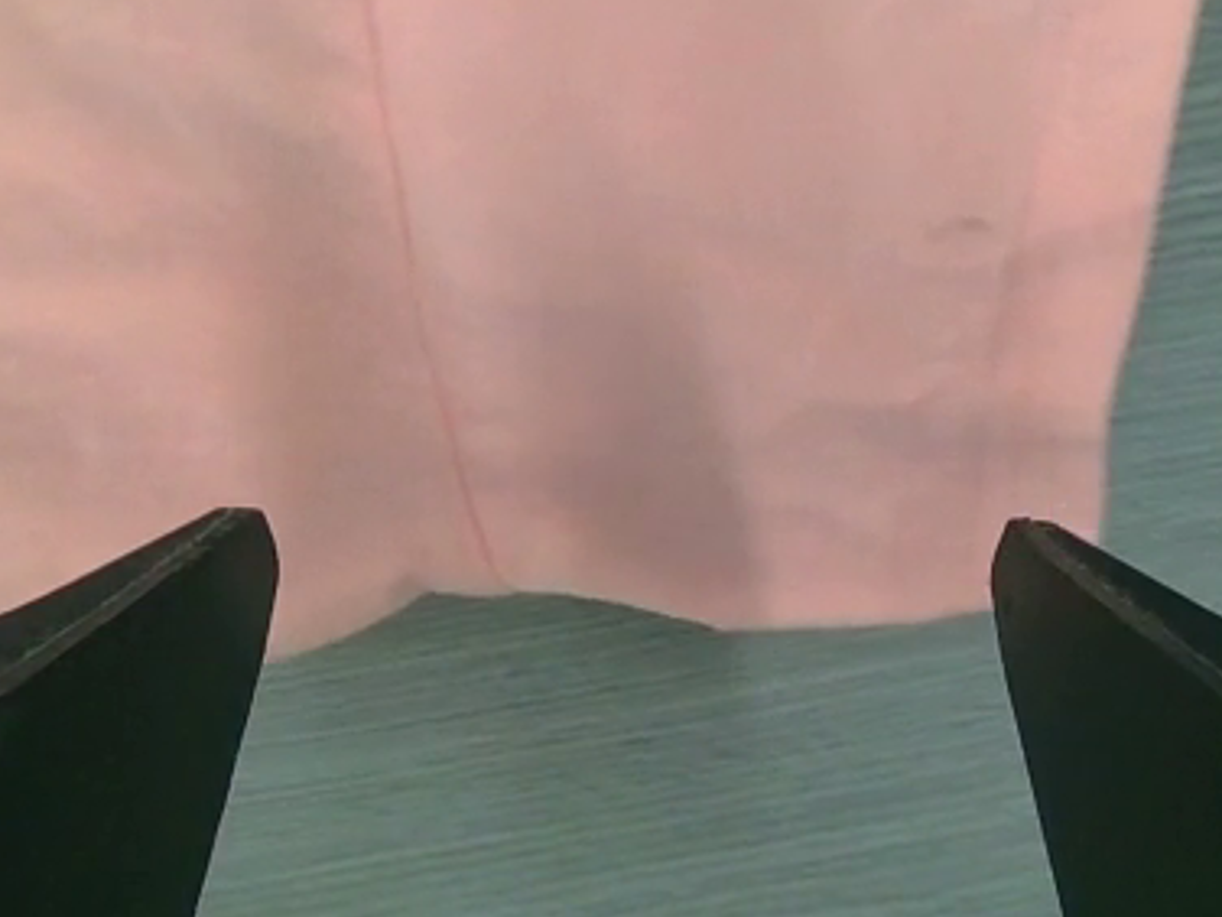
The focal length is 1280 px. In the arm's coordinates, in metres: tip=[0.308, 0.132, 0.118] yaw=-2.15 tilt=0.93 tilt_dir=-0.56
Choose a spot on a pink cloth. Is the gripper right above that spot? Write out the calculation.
Pink cloth: at (365, 95)
Where the gripper would land: (643, 523)
Error right in the picture ~ -0.056 m
Error up in the picture ~ 0.083 m
Picture right, in the arm's axes = (cos(yaw), sin(yaw)) = (cos(-2.15), sin(-2.15)) = (-0.547, -0.837)
Picture up, in the arm's axes = (-sin(yaw), cos(yaw)) = (0.837, -0.547)
Move = error right * picture right + error up * picture up = -0.056 * (-0.547, -0.837) + 0.083 * (0.837, -0.547) = (0.100, 0.001) m
Goal = tip + move = (0.308, 0.132) + (0.100, 0.001) = (0.408, 0.133) m
Distance to move = sqrt(0.100**2 + 0.001**2) = 0.100 m
Lined up (within 0.02 m)? 0.100 >= 0.02, so no
